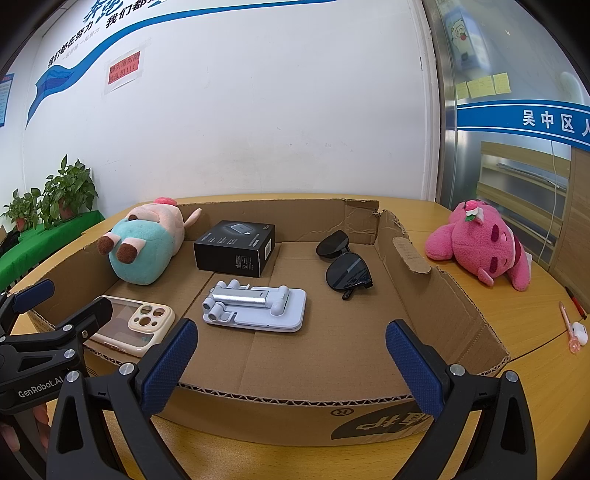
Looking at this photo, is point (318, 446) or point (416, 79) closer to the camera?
point (318, 446)

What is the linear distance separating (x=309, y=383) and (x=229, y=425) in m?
0.078

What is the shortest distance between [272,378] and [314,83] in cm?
88.2

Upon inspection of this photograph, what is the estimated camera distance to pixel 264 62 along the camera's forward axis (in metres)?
0.617

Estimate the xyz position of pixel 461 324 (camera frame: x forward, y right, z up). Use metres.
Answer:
(0.134, 0.131, -0.054)

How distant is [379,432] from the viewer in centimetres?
9.7

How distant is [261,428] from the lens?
98 millimetres

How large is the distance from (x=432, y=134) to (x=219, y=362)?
3.271ft

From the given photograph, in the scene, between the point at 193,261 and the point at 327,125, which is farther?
the point at 327,125

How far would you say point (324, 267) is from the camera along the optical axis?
12.85 inches

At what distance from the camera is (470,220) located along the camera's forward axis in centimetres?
27.4

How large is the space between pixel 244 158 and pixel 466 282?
2.666ft

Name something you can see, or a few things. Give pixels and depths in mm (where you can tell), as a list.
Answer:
- small white case (580, 331)
- light wooden table (553, 394)
- pink plush toy (479, 244): 268 mm
- shallow cardboard box (454, 307): 147 mm

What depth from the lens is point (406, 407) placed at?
0.081 m

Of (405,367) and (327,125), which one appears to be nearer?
(405,367)

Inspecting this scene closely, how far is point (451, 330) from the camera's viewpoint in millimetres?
145

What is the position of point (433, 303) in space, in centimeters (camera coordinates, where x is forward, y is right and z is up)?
(18.0, 13.2, -4.6)

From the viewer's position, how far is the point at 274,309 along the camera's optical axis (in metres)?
0.212
